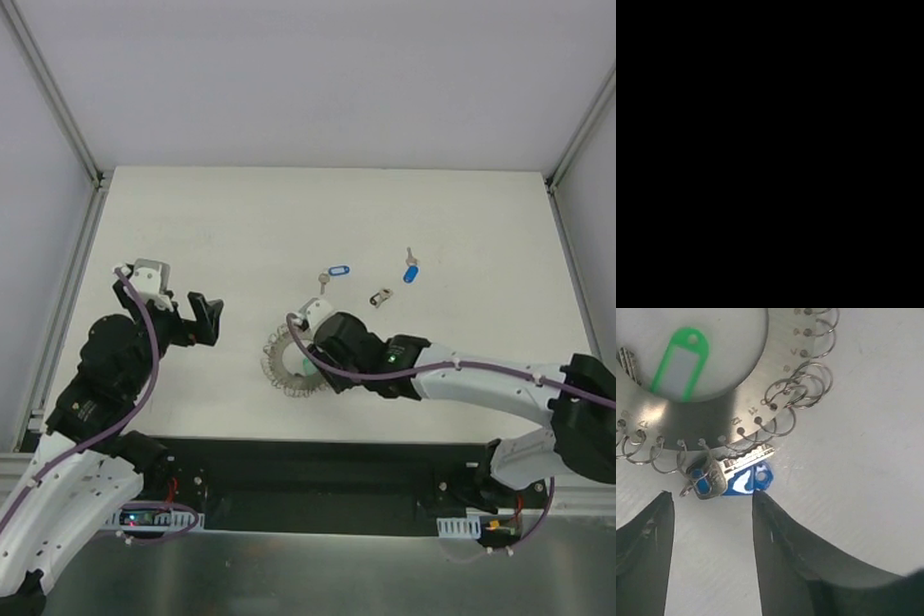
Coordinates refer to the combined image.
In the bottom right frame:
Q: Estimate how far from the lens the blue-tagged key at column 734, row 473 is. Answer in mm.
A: 218
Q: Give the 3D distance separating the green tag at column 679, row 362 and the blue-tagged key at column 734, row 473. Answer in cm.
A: 7.0
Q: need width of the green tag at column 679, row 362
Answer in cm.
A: 2.3
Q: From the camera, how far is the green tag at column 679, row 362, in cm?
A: 20.4
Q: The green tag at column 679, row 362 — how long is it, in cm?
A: 4.0
